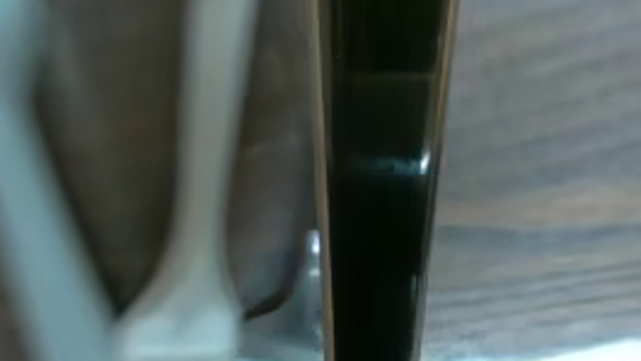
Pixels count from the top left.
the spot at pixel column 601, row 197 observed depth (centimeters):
17.9
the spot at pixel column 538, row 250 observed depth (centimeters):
18.3
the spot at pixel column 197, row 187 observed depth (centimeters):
17.9
